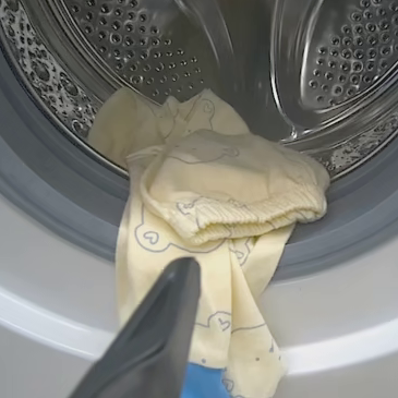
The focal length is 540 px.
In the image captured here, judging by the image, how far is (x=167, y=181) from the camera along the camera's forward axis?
369 millimetres

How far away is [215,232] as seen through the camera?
0.342 meters

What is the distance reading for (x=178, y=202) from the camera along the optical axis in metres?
0.349

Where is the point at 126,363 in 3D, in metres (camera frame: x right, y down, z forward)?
(-0.010, 0.025, 0.083)

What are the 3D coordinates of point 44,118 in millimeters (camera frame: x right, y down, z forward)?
(-107, -57, 404)

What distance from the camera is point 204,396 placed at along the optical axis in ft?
1.177

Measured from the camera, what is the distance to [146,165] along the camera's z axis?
0.414m

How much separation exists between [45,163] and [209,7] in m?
0.332

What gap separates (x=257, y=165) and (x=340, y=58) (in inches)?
11.63

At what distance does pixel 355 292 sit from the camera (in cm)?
36.3

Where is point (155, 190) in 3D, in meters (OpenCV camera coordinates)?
(-0.027, -0.006, 0.366)

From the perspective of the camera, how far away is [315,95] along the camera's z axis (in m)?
0.635

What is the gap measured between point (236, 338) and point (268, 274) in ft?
0.159

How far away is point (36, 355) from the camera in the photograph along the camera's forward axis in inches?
15.88

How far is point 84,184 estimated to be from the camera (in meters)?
0.387

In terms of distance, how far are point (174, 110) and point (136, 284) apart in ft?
0.885
